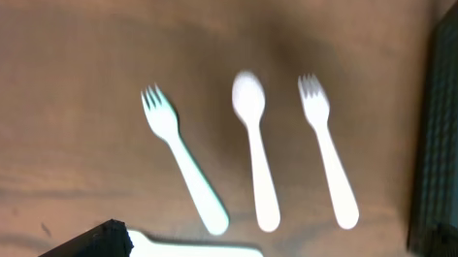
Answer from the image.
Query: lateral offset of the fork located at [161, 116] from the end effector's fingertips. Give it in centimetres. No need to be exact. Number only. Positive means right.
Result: -11
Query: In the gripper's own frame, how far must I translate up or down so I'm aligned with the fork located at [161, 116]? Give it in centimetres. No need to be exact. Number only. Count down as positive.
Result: 5
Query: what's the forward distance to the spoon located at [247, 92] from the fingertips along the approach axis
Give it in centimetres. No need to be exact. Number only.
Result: 24
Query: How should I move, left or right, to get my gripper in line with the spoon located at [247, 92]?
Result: left
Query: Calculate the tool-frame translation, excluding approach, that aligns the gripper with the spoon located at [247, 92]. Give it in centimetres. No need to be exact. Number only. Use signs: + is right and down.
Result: -3, 4
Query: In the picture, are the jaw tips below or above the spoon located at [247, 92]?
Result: below
